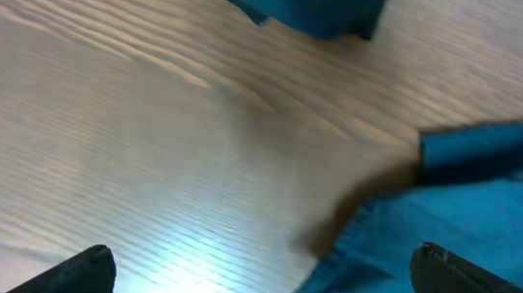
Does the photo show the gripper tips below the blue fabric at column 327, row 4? yes
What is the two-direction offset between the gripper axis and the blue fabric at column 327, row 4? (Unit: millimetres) 45 millimetres right; 66 millimetres up
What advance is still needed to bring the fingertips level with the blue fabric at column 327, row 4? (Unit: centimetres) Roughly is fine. 17 centimetres
